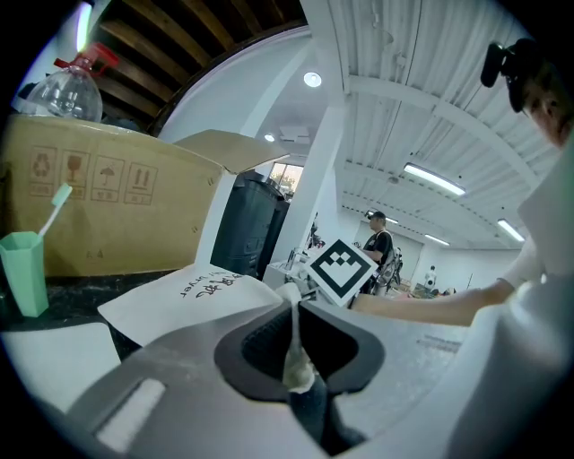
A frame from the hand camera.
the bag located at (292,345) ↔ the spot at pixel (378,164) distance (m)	3.20
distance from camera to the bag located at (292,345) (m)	0.09
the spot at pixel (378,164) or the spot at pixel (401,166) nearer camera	spot at pixel (401,166)
